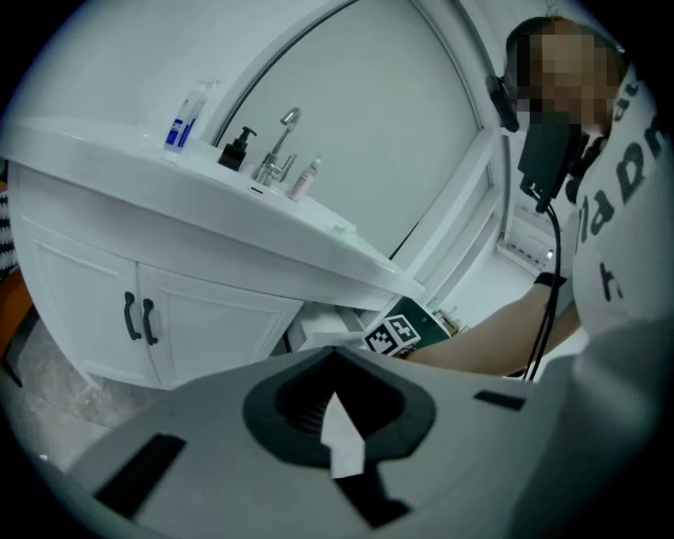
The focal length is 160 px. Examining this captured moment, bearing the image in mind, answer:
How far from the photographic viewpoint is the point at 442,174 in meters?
1.177

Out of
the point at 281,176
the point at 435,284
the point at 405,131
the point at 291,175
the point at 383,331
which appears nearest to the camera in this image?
the point at 383,331

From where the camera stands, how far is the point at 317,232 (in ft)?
0.659

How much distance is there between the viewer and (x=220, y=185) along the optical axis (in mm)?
127

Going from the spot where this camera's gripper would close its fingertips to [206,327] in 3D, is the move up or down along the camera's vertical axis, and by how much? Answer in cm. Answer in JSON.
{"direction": "down", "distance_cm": 5.7}

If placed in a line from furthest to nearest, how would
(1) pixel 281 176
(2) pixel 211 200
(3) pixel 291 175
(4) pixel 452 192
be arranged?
1. (4) pixel 452 192
2. (3) pixel 291 175
3. (1) pixel 281 176
4. (2) pixel 211 200

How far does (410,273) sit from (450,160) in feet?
3.828

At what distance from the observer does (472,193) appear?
5.086 ft

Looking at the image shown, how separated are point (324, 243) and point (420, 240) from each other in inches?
56.81

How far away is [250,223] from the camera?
0.159m

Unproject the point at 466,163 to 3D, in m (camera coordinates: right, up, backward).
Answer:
(1.301, 1.056, -1.129)

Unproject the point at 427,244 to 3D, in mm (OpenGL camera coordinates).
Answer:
(850, 232, -1334)

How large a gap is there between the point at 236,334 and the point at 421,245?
59.85 inches

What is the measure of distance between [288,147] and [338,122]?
30.7 cm

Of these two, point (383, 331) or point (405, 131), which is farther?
point (405, 131)

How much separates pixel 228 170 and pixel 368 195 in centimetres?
86.3

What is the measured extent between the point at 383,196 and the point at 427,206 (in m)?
0.597

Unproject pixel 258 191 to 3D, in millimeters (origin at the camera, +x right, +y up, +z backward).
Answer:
(-246, 256, -455)

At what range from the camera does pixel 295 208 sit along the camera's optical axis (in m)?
0.507

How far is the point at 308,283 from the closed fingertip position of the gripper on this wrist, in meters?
0.190

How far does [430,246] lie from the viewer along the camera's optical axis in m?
1.378

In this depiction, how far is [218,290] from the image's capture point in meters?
0.217

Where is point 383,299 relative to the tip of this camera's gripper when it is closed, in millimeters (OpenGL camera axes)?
(139, -36, -351)

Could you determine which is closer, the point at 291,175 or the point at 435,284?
the point at 291,175

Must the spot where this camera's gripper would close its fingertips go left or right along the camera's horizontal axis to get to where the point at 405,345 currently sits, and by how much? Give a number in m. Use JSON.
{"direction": "right", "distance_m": 0.111}

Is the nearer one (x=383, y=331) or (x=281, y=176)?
(x=383, y=331)

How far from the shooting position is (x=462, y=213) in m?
1.691
